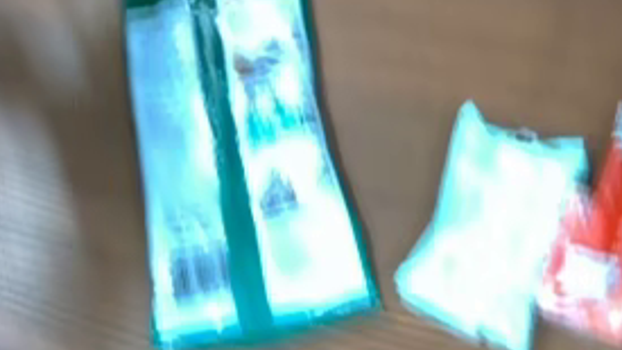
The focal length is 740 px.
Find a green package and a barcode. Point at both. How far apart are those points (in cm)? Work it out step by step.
Green package: pixel (254, 231), depth ≈ 46.6 cm
Barcode: pixel (197, 265), depth ≈ 46.2 cm
Gap across the image ≈ 4.1 cm
Depth gap = 46.6 − 46.2 = 0.4 cm
Distance = √(gap across the image² + depth gap²) = √(4.1² + 0.4²) = 4.1 cm
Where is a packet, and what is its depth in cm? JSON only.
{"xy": [600, 269], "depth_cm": 43.6}
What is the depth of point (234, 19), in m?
0.526
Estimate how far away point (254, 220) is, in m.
0.469
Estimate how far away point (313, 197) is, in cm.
47.1
